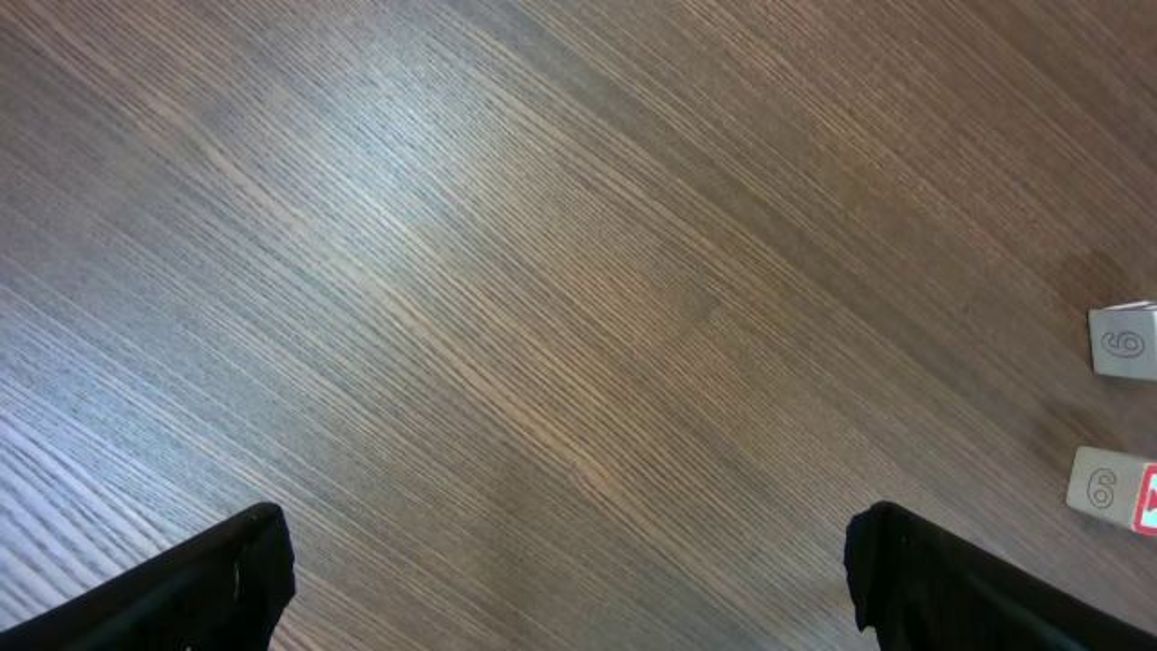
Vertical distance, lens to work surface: 9.7 in
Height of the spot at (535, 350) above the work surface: 0.0 in
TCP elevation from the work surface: 6.0 in
